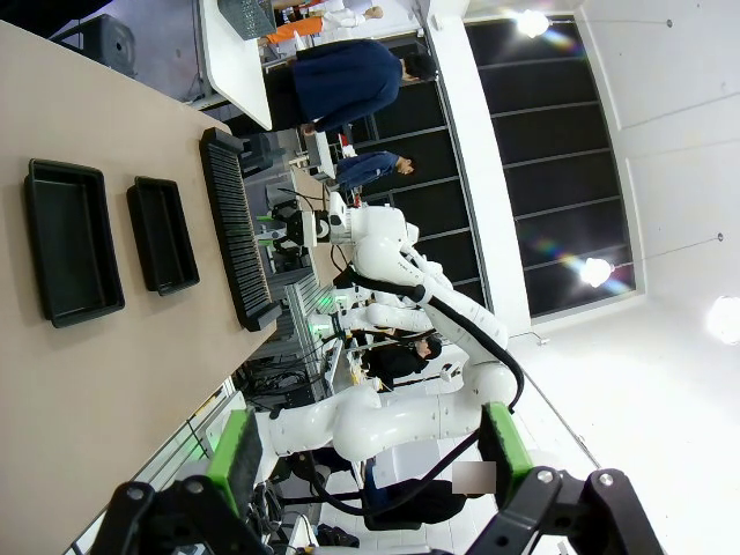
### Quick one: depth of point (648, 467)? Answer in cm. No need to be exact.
Roughly 268 cm from the viewpoint.

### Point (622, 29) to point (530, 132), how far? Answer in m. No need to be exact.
approx 2.15 m

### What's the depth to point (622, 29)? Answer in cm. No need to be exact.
420 cm.

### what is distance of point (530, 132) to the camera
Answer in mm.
Around 5463 mm.

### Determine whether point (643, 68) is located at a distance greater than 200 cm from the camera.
yes

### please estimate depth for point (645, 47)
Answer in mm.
Roughly 3933 mm from the viewpoint.

